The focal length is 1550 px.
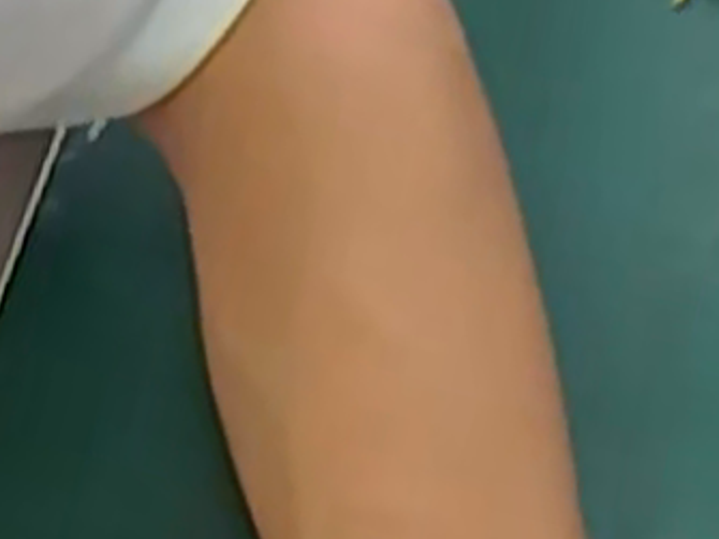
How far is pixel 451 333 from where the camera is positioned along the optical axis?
28.4 centimetres

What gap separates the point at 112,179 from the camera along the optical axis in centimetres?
39.6

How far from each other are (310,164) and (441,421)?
2.34 inches

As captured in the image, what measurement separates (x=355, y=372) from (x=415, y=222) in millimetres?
32

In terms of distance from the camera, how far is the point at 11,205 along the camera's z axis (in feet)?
3.949

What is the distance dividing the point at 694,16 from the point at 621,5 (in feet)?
0.065

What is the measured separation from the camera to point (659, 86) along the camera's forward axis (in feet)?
1.324

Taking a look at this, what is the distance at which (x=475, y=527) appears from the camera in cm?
26.7

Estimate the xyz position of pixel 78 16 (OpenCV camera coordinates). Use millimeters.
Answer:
(-54, -49, 305)

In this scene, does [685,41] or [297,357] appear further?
[685,41]

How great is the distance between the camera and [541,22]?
423mm

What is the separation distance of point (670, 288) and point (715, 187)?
0.095 feet

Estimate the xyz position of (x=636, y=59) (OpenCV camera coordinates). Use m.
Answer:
(0.074, -0.056, 0.410)

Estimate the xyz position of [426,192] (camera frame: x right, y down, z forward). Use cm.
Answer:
(1.3, -1.5, 30.4)

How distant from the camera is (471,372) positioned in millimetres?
281

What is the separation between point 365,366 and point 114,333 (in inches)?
4.49

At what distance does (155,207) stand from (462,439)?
14.2cm

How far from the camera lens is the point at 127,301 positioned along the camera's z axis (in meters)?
0.384

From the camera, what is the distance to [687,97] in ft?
1.312
